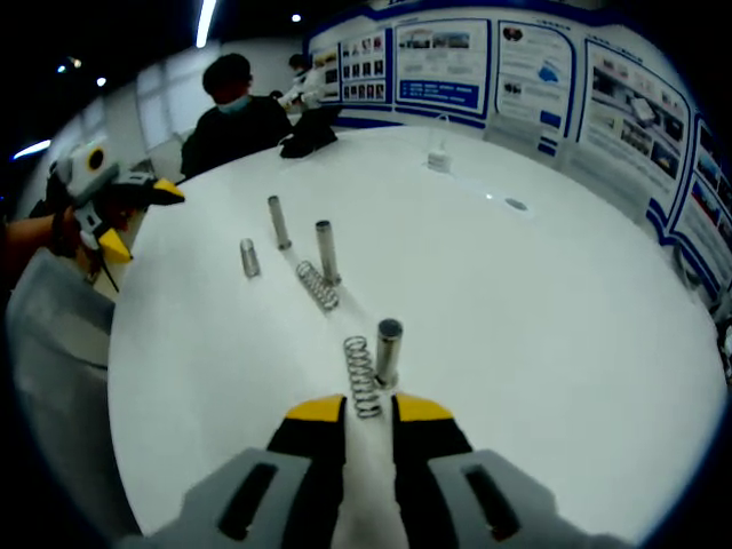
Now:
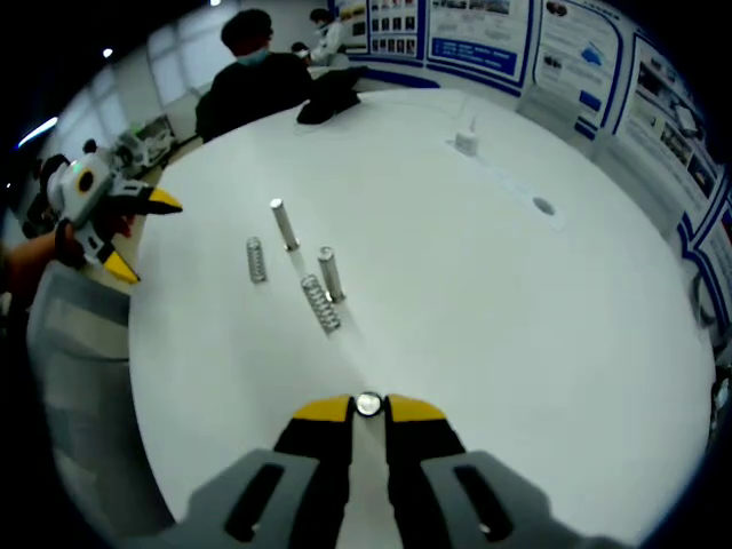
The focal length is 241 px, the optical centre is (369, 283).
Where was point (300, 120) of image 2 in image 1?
[283, 155]
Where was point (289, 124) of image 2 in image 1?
[274, 158]
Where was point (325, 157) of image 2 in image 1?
[310, 181]
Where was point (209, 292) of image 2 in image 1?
[200, 290]
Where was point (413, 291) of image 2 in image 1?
[407, 273]
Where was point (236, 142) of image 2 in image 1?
[223, 175]
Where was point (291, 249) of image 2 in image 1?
[283, 248]
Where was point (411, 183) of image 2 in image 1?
[392, 195]
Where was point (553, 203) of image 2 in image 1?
[524, 202]
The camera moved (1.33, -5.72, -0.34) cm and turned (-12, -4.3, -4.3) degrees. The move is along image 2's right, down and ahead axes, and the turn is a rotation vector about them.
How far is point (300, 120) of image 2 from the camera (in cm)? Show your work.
Match in image 1: (283, 155)
Lens distortion: too large to triangulate
Depth ≈ 44.8 cm
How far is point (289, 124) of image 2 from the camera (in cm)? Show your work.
Match in image 1: (274, 158)
Lens distortion: too large to triangulate
Depth ≈ 47.2 cm
